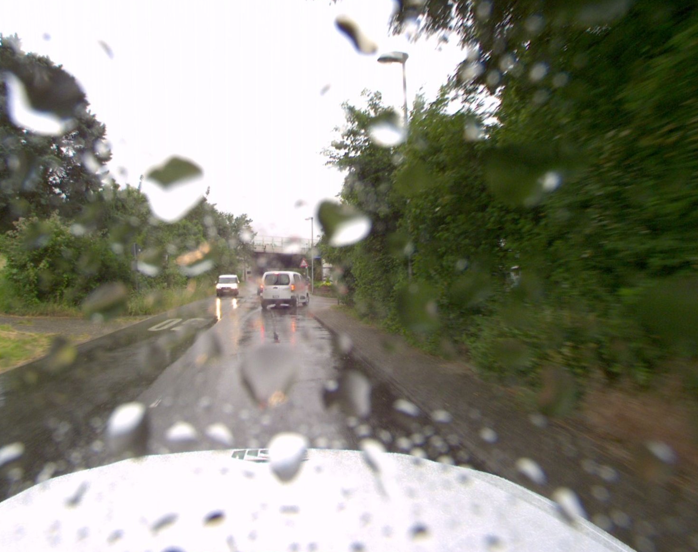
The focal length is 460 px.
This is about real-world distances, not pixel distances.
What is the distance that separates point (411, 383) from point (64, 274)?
15.6m

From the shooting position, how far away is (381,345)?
927 centimetres

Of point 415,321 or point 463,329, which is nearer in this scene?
point 463,329

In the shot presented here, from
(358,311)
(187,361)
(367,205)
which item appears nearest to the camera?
(187,361)

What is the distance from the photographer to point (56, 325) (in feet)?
43.6

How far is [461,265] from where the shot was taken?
7691 millimetres

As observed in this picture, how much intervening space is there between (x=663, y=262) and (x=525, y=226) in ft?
7.18

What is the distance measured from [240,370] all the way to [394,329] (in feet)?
15.5

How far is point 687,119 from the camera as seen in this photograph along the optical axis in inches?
158

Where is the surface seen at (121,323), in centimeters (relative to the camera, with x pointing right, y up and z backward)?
(-798, -167, -1494)

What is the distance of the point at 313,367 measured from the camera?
25.1 ft

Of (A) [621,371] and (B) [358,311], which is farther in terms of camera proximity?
(B) [358,311]

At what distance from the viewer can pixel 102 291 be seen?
17.6m

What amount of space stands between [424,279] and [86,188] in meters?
21.1

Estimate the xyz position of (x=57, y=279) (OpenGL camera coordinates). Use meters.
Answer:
(-11.18, -0.13, -15.95)

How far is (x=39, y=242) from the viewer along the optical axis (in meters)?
15.7

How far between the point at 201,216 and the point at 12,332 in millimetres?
46158

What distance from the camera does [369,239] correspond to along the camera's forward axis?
13.1 meters

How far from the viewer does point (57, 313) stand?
1553 centimetres

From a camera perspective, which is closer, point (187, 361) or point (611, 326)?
point (611, 326)

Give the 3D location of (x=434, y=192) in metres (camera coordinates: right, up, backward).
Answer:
(1.25, 1.28, -7.54)

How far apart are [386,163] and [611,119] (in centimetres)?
636

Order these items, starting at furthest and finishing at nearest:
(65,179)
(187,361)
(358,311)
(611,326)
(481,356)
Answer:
1. (65,179)
2. (358,311)
3. (187,361)
4. (481,356)
5. (611,326)
